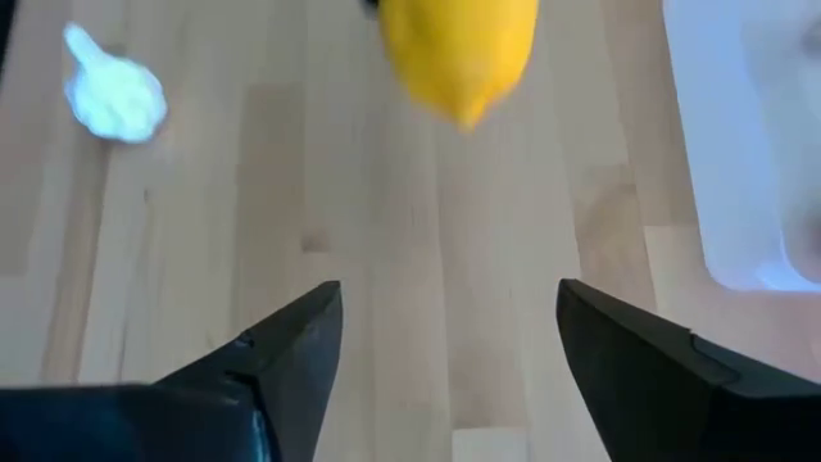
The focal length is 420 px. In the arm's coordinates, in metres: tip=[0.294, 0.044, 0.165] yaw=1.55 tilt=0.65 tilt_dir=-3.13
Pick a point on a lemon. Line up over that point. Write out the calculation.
Lemon: at (458, 45)
Where the gripper would land: (432, 335)
Offset right in the picture ≈ 0.004 m
Offset up in the picture ≈ 0.072 m
Picture right, in the arm's axes = (cos(yaw), sin(yaw)) = (cos(1.55), sin(1.55)) = (0.021, 1.000)
Picture up, in the arm's axes = (-sin(yaw), cos(yaw)) = (-1.000, 0.021)
Move = offset right × picture right + offset up × picture up = 0.004 × (0.021, 1.000) + 0.072 × (-1.000, 0.021) = (-0.072, 0.006) m
Goal = tip + move = (0.294, 0.044) + (-0.072, 0.006) = (0.222, 0.050) m
Length of the move = √((-0.072)² + 0.006²) = 0.072 m
Lined up before the move (within 0.02 m)? 0.072 ≥ 0.02, so no
